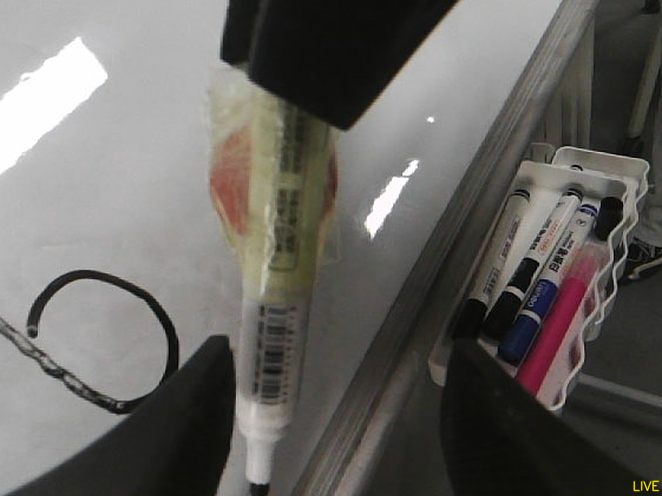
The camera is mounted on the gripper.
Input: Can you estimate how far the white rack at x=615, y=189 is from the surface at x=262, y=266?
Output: About 39.6 centimeters.
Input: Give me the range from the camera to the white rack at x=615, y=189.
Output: About 44.2 centimeters.
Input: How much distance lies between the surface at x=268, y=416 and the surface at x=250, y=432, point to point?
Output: About 0.7 centimeters.
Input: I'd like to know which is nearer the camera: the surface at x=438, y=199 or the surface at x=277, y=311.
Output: The surface at x=277, y=311.
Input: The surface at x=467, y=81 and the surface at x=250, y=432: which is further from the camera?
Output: The surface at x=467, y=81.
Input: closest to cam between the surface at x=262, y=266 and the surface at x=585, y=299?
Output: The surface at x=262, y=266.
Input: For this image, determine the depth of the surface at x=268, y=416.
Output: About 14.1 centimeters.
